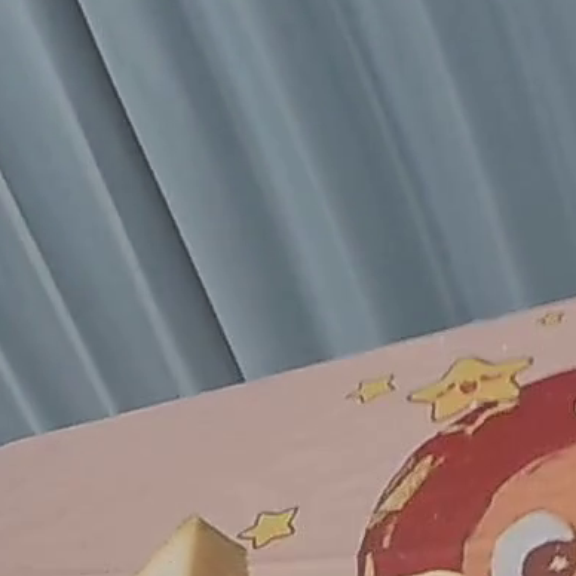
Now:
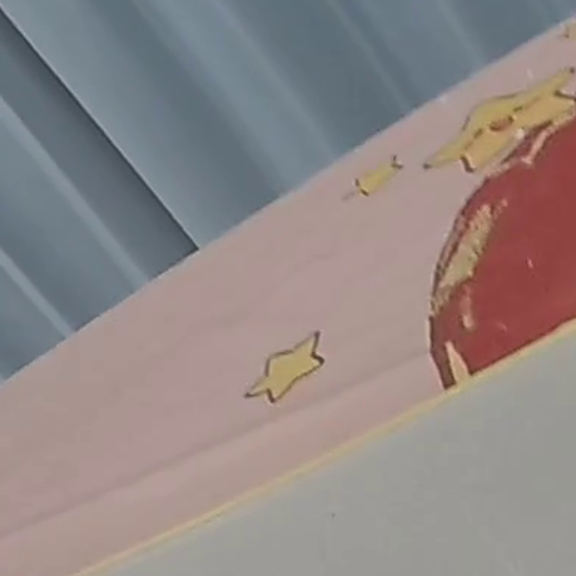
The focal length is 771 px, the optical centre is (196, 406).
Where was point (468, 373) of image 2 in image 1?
out of view
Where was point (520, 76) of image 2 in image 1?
[500, 344]
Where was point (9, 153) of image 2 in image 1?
[91, 219]
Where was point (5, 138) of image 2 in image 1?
[91, 206]
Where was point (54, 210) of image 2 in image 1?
[116, 277]
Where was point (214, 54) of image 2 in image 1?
[288, 189]
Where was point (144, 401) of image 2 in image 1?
[166, 509]
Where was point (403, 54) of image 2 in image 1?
[446, 234]
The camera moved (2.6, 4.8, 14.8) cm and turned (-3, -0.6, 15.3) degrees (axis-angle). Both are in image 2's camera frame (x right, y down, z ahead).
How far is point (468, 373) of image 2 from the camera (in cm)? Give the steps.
Match in image 1: out of view, so can't triangulate
Depth by eye ≈ 21.7 cm
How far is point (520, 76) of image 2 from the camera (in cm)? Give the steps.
Match in image 1: (500, 344)
Lens distortion: too large to triangulate
Depth by eye ≈ 36.6 cm
